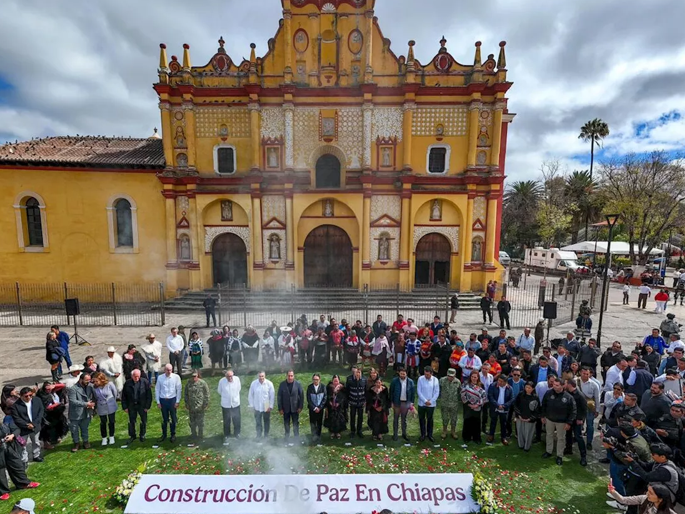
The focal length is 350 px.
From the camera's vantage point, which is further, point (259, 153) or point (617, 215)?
point (259, 153)

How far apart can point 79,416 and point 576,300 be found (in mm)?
23834

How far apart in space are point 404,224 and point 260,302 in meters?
9.86

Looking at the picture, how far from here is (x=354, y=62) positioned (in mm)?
20688

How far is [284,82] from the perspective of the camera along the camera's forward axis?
20227 mm

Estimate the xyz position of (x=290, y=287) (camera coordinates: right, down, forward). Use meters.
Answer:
(-3.18, 1.86, 21.13)

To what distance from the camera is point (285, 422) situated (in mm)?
7837

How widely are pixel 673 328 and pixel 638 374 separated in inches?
214

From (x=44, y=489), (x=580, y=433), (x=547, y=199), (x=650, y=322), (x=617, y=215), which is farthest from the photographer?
(x=547, y=199)

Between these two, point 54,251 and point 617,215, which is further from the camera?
point 54,251

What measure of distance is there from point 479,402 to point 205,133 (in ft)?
67.3

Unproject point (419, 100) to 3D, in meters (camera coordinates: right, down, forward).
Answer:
(4.53, -9.35, 21.01)

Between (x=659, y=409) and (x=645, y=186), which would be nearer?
(x=659, y=409)

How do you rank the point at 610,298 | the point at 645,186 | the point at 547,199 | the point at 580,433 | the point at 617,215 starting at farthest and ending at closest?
the point at 547,199 > the point at 645,186 > the point at 610,298 > the point at 617,215 > the point at 580,433

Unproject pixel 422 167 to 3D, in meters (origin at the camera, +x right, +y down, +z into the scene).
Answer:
(4.88, -5.49, 21.67)

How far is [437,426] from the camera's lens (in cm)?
871

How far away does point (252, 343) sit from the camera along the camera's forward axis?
11.2m

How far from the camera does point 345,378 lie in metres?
10.8

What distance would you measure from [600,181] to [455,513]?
5042 centimetres

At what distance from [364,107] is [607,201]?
3374cm

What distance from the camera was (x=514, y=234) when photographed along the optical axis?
2134 inches

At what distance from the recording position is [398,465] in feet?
23.3

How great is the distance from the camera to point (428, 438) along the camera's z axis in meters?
8.07
